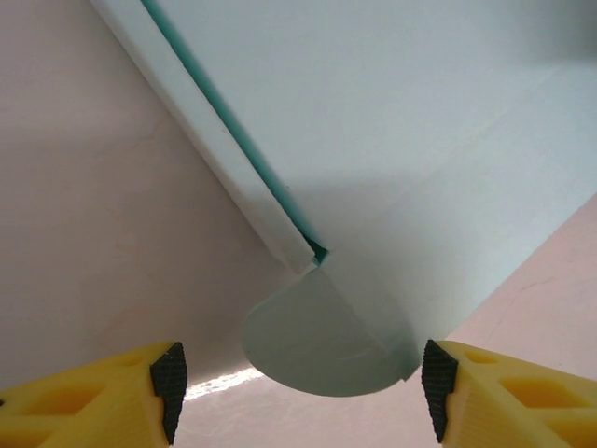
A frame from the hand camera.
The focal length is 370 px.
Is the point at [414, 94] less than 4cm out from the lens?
No.
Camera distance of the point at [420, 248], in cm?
Approx. 9.5cm.
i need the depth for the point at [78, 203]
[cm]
Approx. 10.8cm.
